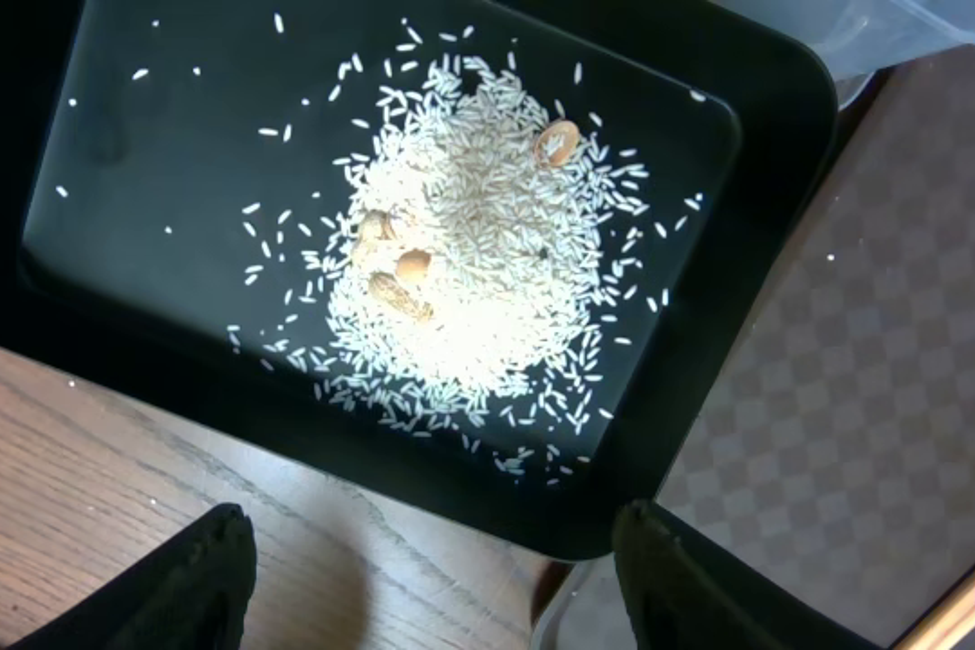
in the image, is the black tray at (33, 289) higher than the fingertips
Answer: yes
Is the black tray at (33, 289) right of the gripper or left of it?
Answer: left
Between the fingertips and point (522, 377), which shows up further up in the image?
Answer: point (522, 377)
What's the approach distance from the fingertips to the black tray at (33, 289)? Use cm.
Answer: 14.4
